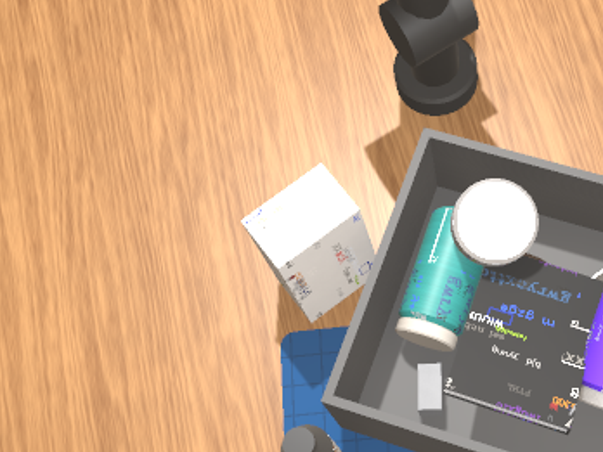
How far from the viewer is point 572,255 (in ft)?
3.569

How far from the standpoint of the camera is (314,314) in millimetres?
1105

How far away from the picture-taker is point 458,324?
3.377 feet

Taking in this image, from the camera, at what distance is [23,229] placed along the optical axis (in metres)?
1.232

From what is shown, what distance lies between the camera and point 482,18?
1.228m

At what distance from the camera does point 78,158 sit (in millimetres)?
1255

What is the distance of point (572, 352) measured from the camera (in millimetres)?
960

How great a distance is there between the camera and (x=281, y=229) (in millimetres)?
981
